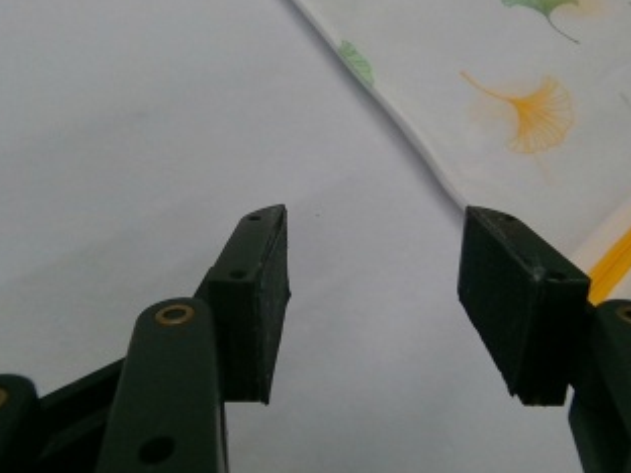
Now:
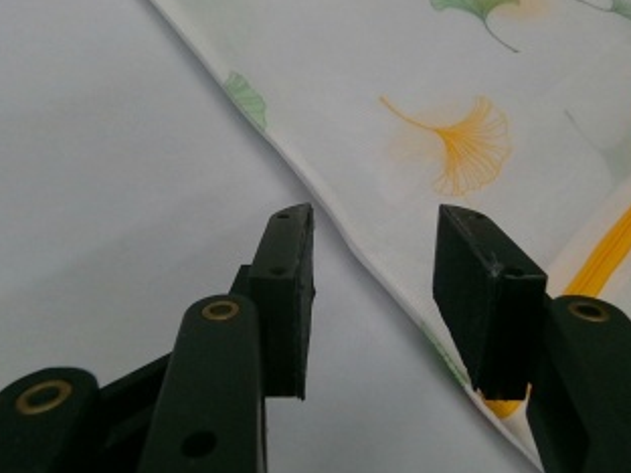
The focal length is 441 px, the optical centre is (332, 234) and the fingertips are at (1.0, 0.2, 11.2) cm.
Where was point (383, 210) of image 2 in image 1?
[468, 158]
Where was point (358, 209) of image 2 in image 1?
[448, 155]
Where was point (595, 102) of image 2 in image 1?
out of view
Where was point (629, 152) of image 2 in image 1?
out of view
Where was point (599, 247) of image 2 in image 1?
out of view
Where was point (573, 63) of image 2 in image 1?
[627, 56]
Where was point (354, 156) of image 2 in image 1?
[444, 114]
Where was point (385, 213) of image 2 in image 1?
[469, 161]
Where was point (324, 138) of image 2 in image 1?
[419, 97]
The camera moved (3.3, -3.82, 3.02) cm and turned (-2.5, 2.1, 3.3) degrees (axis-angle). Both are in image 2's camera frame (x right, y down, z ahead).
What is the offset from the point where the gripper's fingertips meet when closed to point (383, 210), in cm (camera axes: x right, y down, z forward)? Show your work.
Same point in image 1: (468, 158)
Lens distortion: small
Without the rotation = (468, 158) rotated by (2.5, -2.1, -3.3) degrees = (446, 132)
Shift in y = 132 − 210 = -78 px
Pixels from centre = 132 − 234 = -102 px
Depth = (focal length × move down − pixels from centre × move ahead) / shift = (441 × (-3.82) − (-102) × 3.02) / (-78) = (-1684.62 − (-308.04)) / (-78) = -1376.58 / (-78) = 17.6 cm
Right of the camera = (x − centre x) × depth / focal length = (383 − 332) × 17.6 / 441 = 2.0 cm
Down from the camera = (y − centre y) × depth / focal length = (210 − 234) × 17.6 / 441 = -1.0 cm
Offset = (right, down, depth) − fingertips = (2.0, -1.0, 17.6) − (1.0, 0.2, 11.2) = (1.0, -1.2, 6.4) cm
Between the fingers? no
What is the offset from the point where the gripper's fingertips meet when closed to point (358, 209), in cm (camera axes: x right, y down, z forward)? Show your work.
Same point in image 1: (448, 155)
Lens distortion: small
Without the rotation = (448, 155) rotated by (2.5, -2.1, -3.3) degrees = (427, 130)
Shift in y = 130 − 209 = -79 px
Pixels from centre = 130 − 234 = -104 px
Depth = (focal length × move down − pixels from centre × move ahead) / shift = (441 × (-3.82) − (-104) × 3.02) / (-79) = (-1684.62 − (-314.08)) / (-79) = -1370.54 / (-79) = 17.3 cm
Right of the camera = (x − centre x) × depth / focal length = (358 − 332) × 17.3 / 441 = 1.0 cm
Down from the camera = (y − centre y) × depth / focal length = (209 − 234) × 17.3 / 441 = -1.0 cm
Offset = (right, down, depth) − fingertips = (1.0, -1.0, 17.3) − (1.0, 0.2, 11.2) = (0.0, -1.2, 6.1) cm
Between the fingers? no
